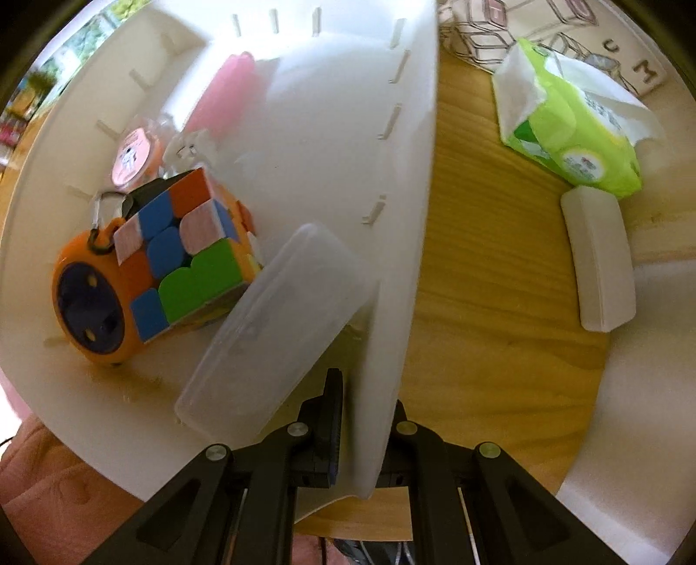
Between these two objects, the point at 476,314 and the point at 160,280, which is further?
the point at 476,314

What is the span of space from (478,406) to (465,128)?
0.656 ft

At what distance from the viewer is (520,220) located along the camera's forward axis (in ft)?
0.528

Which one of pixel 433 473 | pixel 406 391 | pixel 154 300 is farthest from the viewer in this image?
pixel 406 391

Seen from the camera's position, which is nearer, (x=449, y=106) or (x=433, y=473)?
(x=433, y=473)

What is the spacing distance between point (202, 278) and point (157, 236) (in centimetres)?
2.8

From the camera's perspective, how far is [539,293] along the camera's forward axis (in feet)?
0.512

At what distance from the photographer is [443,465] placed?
2.49 inches

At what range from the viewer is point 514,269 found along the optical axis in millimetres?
156

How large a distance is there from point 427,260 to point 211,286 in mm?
117

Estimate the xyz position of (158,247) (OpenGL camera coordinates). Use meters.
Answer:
(-0.074, 0.022, -0.082)

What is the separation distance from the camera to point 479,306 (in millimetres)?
153

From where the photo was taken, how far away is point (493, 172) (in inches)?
6.36

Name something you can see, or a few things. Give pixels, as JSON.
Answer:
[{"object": "orange gadget", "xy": [89, 304]}, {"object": "white case", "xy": [598, 258]}, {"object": "clear plastic box", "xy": [278, 326]}, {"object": "green tissue pack", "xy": [570, 130]}]

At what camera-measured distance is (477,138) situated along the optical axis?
0.528 ft

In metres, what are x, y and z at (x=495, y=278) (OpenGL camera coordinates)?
(0.092, 0.017, -0.155)

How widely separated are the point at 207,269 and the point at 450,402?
146 mm

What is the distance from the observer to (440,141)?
6.23 inches
